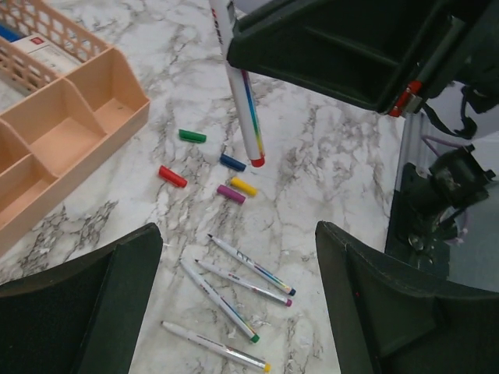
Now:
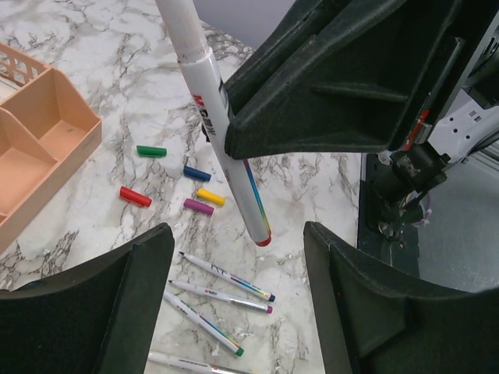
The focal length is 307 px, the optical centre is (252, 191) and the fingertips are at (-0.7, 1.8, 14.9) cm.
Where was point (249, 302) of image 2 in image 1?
[269, 292]
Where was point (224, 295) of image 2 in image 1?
[247, 282]
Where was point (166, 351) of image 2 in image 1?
[185, 325]
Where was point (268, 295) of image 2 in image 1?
[289, 289]
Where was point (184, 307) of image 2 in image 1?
[207, 287]
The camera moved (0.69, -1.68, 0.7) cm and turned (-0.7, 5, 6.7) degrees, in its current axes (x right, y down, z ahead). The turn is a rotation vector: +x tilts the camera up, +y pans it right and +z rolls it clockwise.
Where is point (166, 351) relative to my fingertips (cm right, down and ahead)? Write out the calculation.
Match in image 1: (185, 325)
Lens distortion: small
Without the rotation = (185, 325) rotated by (0.7, -5, -6.7) degrees = (173, 332)
Parallax in y = 332 − 351 = -19 px
Pixels from centre = 332 − 191 = 141 px
Depth = (focal length × move down − pixels from centre × move ahead) ÷ parallax = (307 × (-1.68) − 141 × 0.7) ÷ (-19) = (-515.76 − 98.7) ÷ (-19) = -614.46 ÷ (-19) = 32.3 cm
Right of the camera ≈ -9.2 cm
Down from the camera ≈ 17.0 cm
Offset = (right, down, depth) − fingertips = (-9.2, 17.0, 32.3) − (-0.7, 1.8, 14.9) = (-8.5, 15.2, 17.4) cm
Would the fingertips close on that exact spot? no
